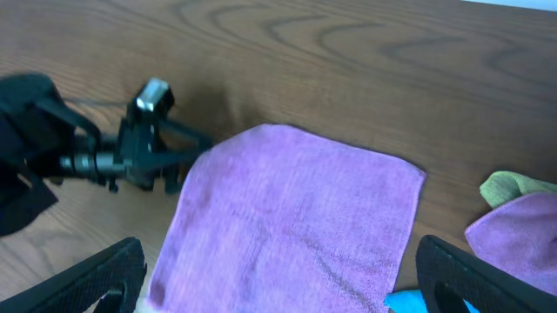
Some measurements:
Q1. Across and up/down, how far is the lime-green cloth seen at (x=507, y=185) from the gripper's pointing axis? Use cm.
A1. right 26.1 centimetres, then down 9.1 centimetres

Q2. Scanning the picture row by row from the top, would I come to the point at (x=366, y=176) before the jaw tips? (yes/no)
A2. yes

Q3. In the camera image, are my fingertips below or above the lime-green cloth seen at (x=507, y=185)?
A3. below

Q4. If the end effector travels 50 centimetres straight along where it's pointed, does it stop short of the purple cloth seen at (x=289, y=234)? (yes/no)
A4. no

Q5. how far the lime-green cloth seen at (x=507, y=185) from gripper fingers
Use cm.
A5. 34.3 centimetres

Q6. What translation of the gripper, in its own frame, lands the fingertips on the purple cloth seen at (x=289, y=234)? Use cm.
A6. right 1.6 centimetres, then down 17.4 centimetres, then forward 21.9 centimetres

